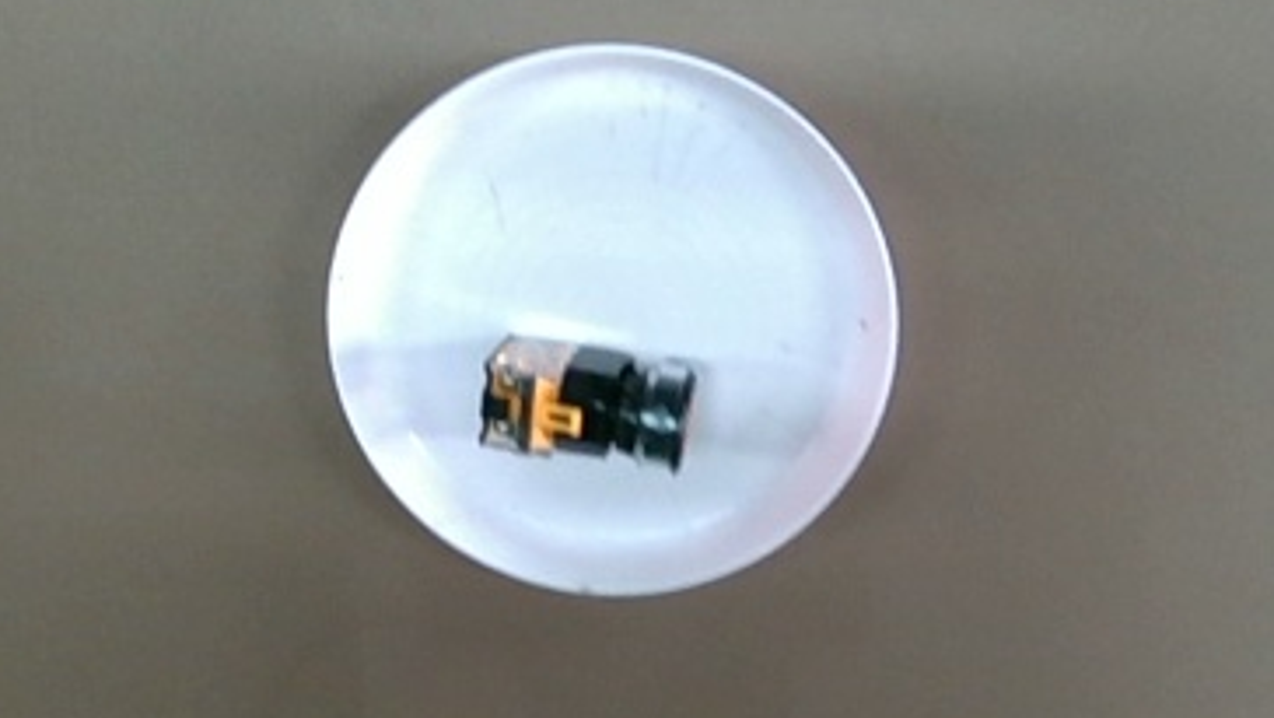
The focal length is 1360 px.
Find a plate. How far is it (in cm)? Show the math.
Pixel: (628, 197)
Endpoints: (330, 320), (897, 320)
Size in pixels = 897 - 330 = 567 px
True size: about 18.5 cm
Depth = focal length * true size / size in pixels = 1360 * 18.5 / 567 = 44.4 cm
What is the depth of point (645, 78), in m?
0.42
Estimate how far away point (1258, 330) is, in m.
0.46
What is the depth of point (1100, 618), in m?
0.51
